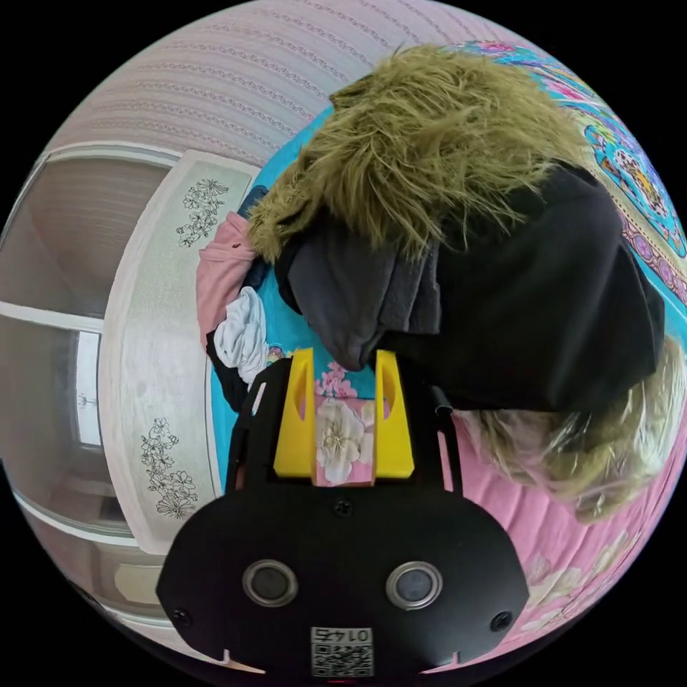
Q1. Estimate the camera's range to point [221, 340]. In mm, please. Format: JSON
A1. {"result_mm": 316}

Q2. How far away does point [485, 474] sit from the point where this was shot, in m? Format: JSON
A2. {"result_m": 0.119}

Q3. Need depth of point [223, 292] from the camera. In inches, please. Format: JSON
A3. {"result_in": 13.6}

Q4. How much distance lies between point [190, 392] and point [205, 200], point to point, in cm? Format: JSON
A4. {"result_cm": 70.6}

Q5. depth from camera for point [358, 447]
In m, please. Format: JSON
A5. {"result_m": 0.208}

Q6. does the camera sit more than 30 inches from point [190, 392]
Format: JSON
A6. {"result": false}

